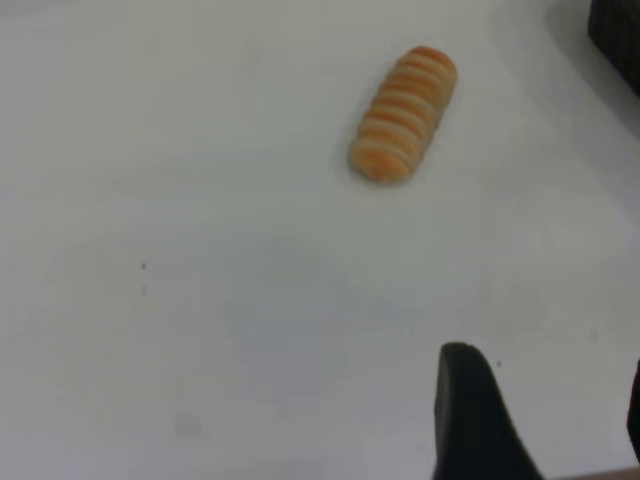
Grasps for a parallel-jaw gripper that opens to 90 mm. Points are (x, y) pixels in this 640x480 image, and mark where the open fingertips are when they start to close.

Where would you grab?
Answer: [[359, 106], [445, 138]]

